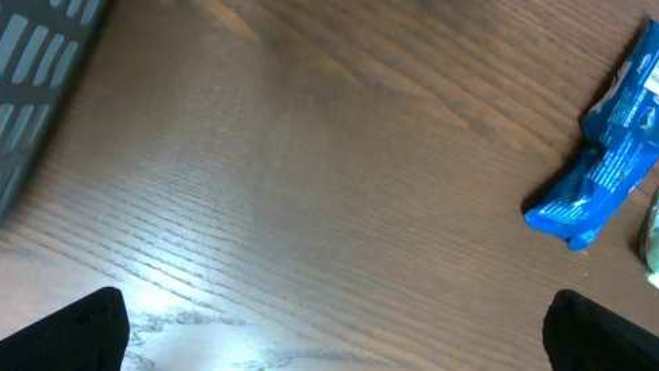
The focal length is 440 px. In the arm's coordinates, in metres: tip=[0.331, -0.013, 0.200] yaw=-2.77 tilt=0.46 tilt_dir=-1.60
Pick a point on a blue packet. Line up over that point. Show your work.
Blue packet: at (629, 121)
Where the gripper would land: (272, 198)
Gap right in the picture: about 0.240 m
Gap up in the picture: about 0.056 m
Picture right, in the arm's axes = (cos(yaw), sin(yaw)) = (cos(-2.77), sin(-2.77)) = (-0.932, -0.363)
Picture up, in the arm's axes = (-sin(yaw), cos(yaw)) = (0.363, -0.932)
Move = gap right * picture right + gap up * picture up = 0.240 * (-0.932, -0.363) + 0.056 * (0.363, -0.932) = (-0.203, -0.139) m
Goal = tip + move = (0.331, -0.013) + (-0.203, -0.139) = (0.128, -0.152) m
Distance to move = sqrt((-0.203)^2 + (-0.139)^2) = 0.246 m
Lined up before moving (within 0.02 m)? 0.246 >= 0.02, so no
